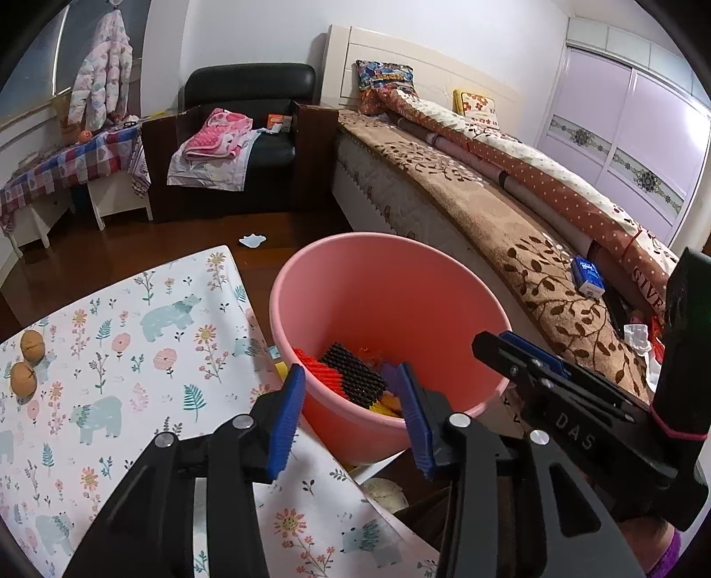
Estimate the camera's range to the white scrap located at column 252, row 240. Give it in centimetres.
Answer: About 110.8 centimetres
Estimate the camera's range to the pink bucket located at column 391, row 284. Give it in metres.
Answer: About 0.333 metres
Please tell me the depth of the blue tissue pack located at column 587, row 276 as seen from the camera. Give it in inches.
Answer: About 13.3 inches
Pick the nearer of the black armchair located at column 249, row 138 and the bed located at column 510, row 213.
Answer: The bed
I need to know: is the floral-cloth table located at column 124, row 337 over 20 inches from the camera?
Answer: No
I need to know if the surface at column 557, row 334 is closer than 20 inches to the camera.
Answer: Yes
